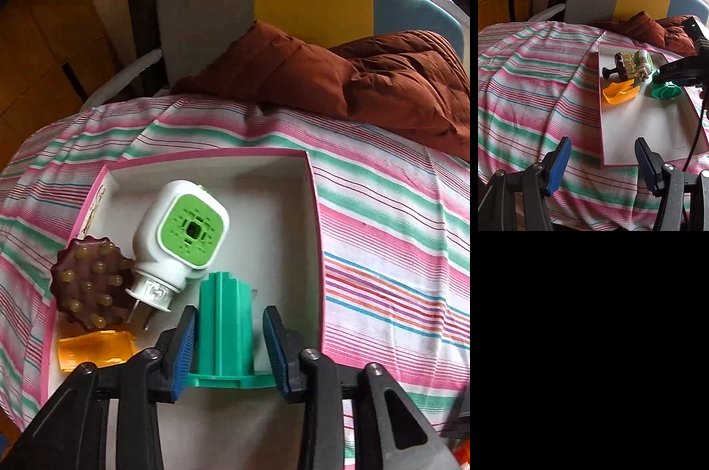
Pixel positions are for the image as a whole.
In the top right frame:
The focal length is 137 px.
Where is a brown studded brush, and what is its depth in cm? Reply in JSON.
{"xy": [621, 66], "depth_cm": 23.3}
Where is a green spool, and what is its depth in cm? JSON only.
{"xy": [666, 92], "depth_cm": 25.1}
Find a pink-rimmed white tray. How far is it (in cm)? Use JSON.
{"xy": [650, 130], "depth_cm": 21.4}
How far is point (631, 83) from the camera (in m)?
0.245
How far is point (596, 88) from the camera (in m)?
0.259
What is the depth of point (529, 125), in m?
0.190
